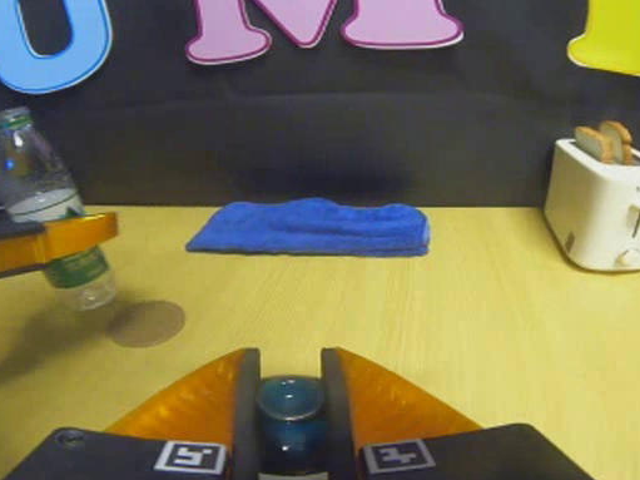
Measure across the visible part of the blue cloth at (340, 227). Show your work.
Real size: about 37.9 cm
Edges: (206, 224), (429, 229)
Size in pixels = sqrt((429 - 206)^2 + (229 - 224)^2) = 223 px
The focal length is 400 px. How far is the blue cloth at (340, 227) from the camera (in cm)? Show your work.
Distance = focal length * real size / size in pixels = 400 * 37.9 / 223 = 68.0 cm
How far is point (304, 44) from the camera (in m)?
0.535
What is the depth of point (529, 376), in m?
0.313
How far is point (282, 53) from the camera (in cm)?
54.9
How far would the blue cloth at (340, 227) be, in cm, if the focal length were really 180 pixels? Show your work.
Distance = focal length * real size / size in pixels = 180 * 37.9 / 223 = 30.6 cm
